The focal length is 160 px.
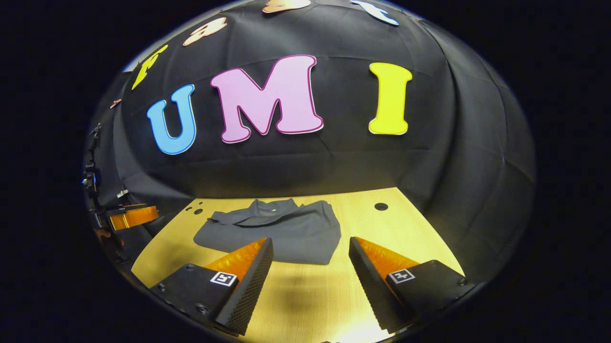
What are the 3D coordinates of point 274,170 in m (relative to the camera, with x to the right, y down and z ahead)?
(-0.119, -0.020, 0.564)

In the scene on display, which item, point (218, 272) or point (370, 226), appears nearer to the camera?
point (218, 272)

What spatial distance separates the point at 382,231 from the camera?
404 millimetres

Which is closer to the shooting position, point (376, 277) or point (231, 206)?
point (376, 277)

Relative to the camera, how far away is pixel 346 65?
34.4 cm

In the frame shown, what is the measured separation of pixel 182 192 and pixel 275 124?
27.09 inches

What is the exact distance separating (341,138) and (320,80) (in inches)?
8.95

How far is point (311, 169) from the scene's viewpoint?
569 millimetres

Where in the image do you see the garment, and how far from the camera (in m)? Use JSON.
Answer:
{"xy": [276, 231], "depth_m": 0.468}

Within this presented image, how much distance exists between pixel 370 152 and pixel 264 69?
1.614ft

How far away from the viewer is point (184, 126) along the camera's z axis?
413 millimetres

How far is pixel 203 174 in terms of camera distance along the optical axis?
572 mm

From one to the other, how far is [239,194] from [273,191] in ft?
0.55

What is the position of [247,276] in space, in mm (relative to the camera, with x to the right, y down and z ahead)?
(-39, 76, 75)

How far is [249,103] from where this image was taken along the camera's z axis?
409 mm

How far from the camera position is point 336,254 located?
358mm

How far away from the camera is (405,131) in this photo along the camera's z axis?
45.9 centimetres

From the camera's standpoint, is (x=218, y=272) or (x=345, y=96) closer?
(x=218, y=272)
